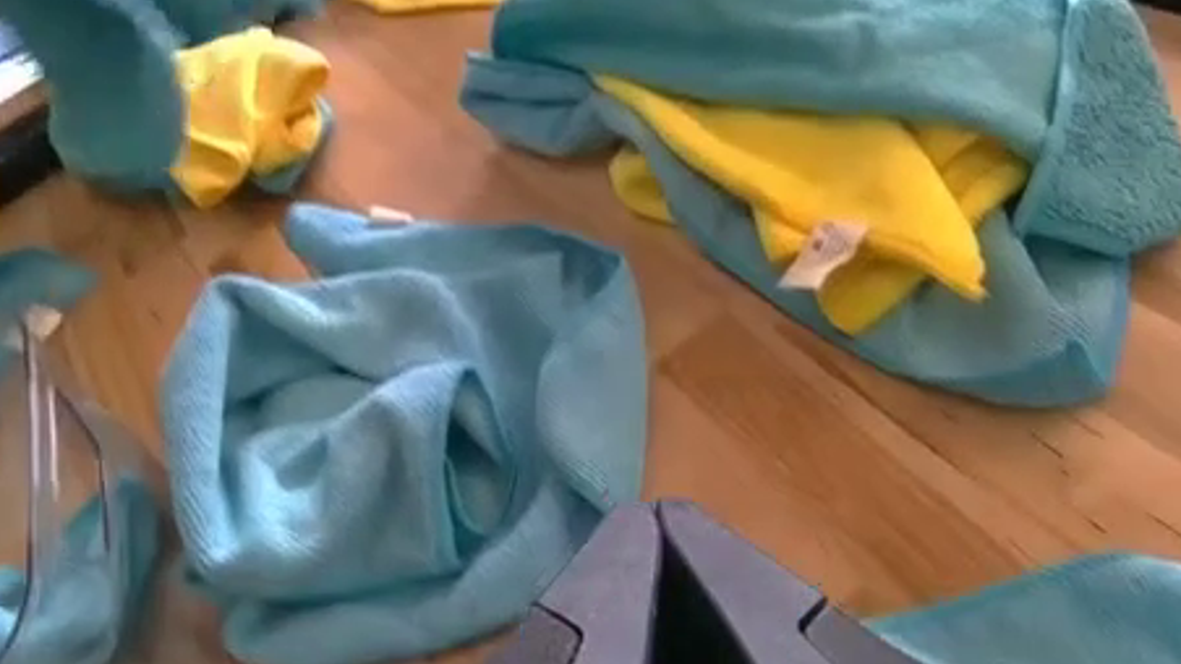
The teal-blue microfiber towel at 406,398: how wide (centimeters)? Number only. 18.4
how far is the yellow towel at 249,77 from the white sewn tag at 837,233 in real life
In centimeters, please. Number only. 36.3
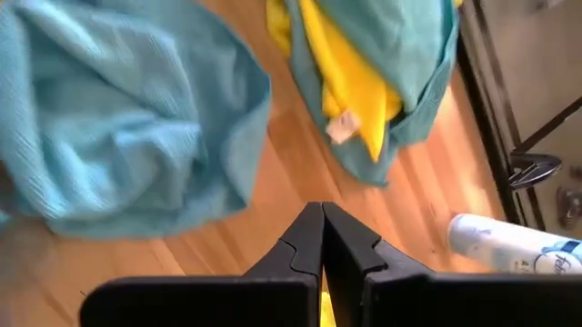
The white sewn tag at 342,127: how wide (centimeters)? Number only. 2.3
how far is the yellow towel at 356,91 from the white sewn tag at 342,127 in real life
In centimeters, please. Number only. 3.8
